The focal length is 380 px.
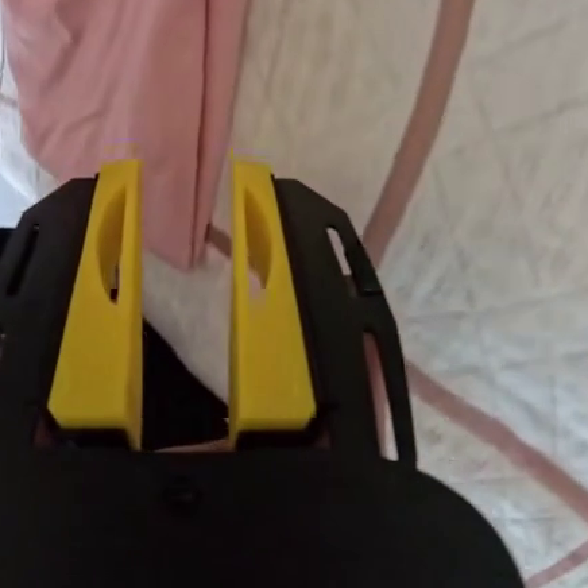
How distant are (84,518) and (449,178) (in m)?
0.137

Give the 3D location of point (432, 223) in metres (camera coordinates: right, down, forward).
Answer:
(0.052, -0.024, 0.137)

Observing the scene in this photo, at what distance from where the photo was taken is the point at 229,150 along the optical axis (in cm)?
17.5

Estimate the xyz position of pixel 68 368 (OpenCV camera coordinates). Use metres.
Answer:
(-0.040, 0.016, 0.062)

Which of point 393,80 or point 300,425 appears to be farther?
point 393,80

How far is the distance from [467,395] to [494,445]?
0.089 ft

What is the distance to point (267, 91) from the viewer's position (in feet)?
0.495

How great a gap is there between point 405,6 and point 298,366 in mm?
122

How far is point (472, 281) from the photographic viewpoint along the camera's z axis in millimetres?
136

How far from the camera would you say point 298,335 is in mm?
78

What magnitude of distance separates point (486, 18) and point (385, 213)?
0.261ft

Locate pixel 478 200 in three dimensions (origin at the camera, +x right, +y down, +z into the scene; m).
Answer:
(0.065, -0.029, 0.124)

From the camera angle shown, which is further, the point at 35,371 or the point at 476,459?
the point at 476,459

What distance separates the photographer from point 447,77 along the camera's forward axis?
112 mm

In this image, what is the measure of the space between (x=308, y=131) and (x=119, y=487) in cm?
14.3

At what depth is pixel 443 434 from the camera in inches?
6.49

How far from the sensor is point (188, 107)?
16.6cm

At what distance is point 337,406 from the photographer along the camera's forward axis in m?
0.071

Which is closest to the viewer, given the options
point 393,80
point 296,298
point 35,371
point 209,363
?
point 35,371

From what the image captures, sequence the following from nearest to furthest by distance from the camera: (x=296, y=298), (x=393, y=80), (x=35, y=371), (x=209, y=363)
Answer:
1. (x=35, y=371)
2. (x=296, y=298)
3. (x=393, y=80)
4. (x=209, y=363)

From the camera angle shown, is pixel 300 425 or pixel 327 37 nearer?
pixel 300 425

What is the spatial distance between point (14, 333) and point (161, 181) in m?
0.151

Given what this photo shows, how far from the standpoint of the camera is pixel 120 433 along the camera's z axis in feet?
0.200
